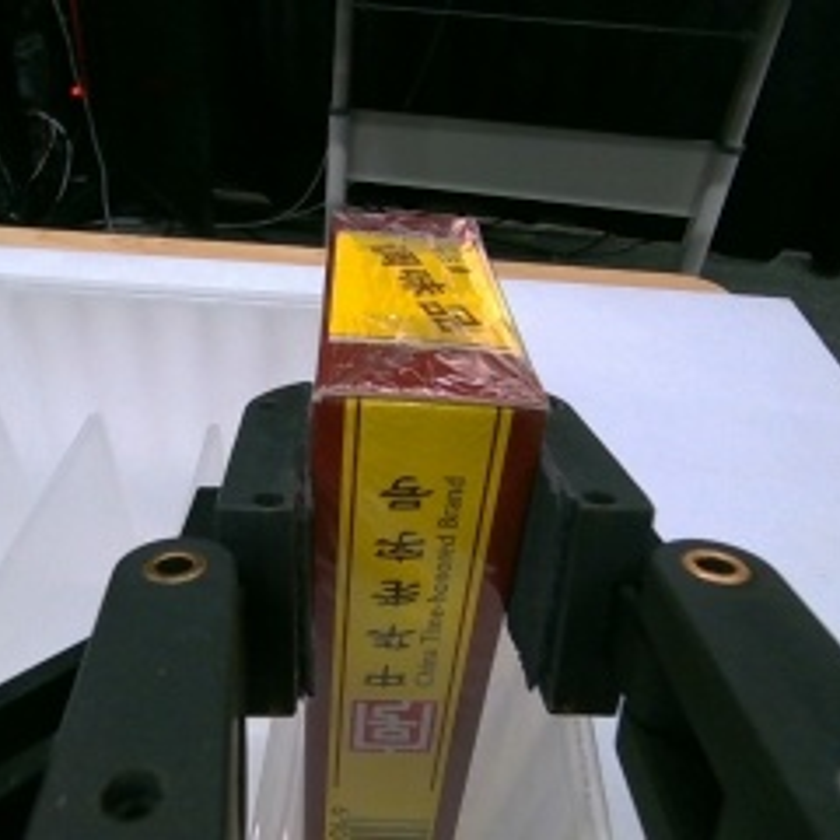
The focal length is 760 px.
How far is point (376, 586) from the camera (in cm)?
8.4
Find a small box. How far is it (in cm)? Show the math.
Pixel: (432, 397)
Endpoints: (317, 525), (520, 529)
Size in pixels = sqrt((520 - 317)**2 + (529 - 525)**2) = 203 px
Real size ~ 2.2 cm
Distance from the camera = focal length * real size / size in pixels = 760 * 2.2 / 203 = 8.2 cm
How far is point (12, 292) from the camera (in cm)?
17.1
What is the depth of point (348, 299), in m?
0.090
